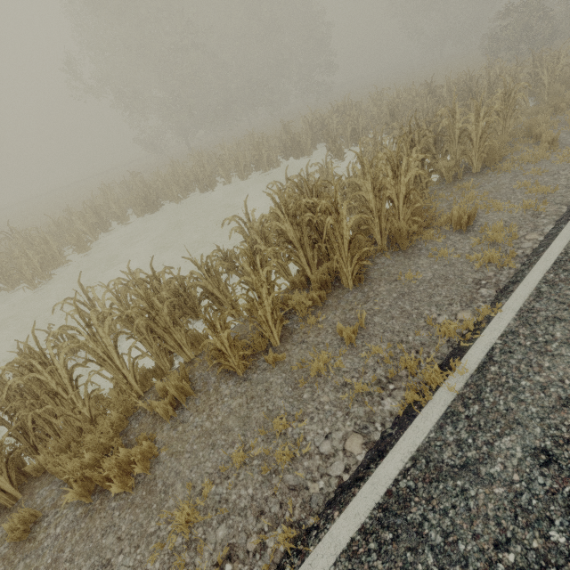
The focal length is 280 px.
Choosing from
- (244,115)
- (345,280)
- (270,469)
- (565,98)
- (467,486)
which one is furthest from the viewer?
(244,115)

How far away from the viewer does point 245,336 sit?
16.1ft

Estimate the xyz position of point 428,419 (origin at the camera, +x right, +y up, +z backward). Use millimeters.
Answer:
(1441, -1352, -2855)

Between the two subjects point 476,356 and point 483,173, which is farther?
point 483,173

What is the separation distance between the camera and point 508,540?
2.02m

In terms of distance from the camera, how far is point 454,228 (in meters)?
5.65

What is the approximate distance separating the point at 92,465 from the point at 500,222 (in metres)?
7.56

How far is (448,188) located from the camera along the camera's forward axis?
24.0 ft

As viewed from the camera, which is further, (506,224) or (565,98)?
(565,98)

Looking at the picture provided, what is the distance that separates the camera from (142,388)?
186 inches

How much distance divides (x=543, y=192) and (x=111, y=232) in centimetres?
1758

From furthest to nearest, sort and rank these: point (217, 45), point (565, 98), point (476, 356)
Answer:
point (217, 45) → point (565, 98) → point (476, 356)

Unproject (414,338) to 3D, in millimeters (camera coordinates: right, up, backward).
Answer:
(1764, -733, -3879)

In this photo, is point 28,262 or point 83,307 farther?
point 28,262

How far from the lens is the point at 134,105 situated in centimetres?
2581

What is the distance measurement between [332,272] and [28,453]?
5447mm

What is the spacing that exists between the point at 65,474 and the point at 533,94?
784 inches

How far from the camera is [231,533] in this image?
268 centimetres

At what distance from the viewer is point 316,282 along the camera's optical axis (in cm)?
527

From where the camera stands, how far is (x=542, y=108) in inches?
380

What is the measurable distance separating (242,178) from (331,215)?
12653 mm
